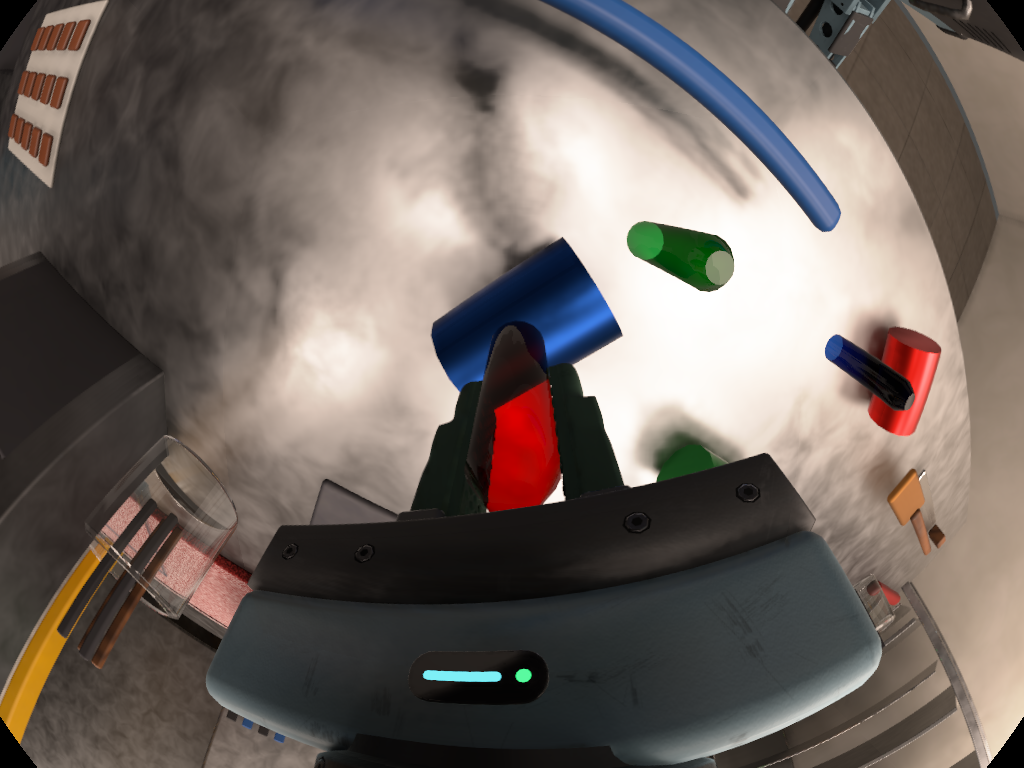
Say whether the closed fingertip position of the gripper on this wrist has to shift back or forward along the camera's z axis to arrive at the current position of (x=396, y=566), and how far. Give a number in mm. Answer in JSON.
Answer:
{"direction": "back", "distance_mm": 95}

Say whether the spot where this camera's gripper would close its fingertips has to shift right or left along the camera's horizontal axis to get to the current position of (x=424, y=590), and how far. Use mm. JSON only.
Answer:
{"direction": "left", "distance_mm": 18}

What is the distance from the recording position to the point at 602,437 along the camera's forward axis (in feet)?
0.320

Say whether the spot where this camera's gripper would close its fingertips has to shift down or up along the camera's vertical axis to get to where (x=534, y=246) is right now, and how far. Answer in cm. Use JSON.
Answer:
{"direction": "up", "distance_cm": 9.1}

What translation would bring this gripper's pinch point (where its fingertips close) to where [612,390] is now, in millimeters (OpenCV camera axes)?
(71, 1, 115)

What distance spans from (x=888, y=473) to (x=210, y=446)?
886 millimetres

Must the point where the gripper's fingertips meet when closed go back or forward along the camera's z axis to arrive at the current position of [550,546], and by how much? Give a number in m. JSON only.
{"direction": "back", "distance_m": 0.097}

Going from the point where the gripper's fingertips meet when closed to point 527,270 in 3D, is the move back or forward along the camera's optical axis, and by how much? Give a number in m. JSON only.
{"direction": "forward", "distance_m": 0.031}

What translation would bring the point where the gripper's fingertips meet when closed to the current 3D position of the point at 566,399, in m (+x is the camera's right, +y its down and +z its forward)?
(0.014, 0.001, -0.034)

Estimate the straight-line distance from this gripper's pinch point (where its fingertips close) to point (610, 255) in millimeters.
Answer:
126

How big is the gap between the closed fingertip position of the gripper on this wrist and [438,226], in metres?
0.132

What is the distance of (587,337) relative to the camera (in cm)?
18.4

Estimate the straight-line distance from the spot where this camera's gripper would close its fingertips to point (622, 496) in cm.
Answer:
9.4

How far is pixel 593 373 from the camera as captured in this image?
261 millimetres

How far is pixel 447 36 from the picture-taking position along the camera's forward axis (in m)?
0.155

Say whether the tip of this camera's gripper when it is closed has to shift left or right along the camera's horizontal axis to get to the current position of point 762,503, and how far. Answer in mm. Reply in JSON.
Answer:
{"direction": "right", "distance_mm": 38}

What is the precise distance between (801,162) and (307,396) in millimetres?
386

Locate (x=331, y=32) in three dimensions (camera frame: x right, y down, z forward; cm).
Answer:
(-12.3, -23.9, 14.6)

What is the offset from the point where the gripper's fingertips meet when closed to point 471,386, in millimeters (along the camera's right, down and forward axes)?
(-20, -3, -8)

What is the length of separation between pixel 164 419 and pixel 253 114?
346 millimetres
